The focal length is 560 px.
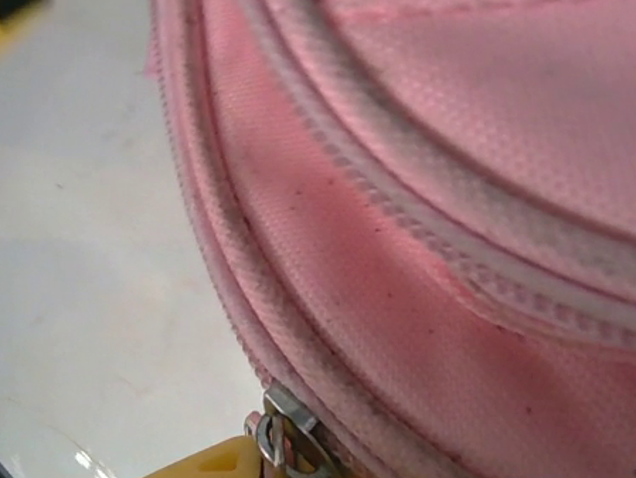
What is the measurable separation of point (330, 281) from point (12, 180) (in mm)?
298

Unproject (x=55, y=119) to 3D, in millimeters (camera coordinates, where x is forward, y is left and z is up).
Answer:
(292, 141, 64)

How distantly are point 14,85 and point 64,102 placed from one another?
4.6 centimetres

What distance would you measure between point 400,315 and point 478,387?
0.042 ft

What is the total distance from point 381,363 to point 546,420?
0.020 metres

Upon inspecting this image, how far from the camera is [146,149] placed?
262 mm

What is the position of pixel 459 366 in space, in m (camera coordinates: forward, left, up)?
(0.069, -0.017, -0.016)

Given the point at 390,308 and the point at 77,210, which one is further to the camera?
the point at 77,210

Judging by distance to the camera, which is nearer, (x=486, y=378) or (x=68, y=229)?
(x=486, y=378)

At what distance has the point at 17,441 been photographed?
30.6cm

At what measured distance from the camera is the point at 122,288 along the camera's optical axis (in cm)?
26.8

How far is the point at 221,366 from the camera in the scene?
240 mm

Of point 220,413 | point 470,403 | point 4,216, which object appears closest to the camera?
point 470,403

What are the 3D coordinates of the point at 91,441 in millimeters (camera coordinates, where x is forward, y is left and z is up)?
(277, 119, -106)

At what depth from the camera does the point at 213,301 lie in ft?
0.795

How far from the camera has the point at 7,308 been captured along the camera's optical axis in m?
0.311

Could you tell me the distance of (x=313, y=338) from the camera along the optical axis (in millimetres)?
72

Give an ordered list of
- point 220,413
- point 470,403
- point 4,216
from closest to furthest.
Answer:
point 470,403 < point 220,413 < point 4,216

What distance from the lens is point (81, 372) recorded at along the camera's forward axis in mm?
281

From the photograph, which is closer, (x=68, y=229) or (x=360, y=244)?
(x=360, y=244)

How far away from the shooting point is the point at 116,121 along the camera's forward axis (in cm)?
27.2
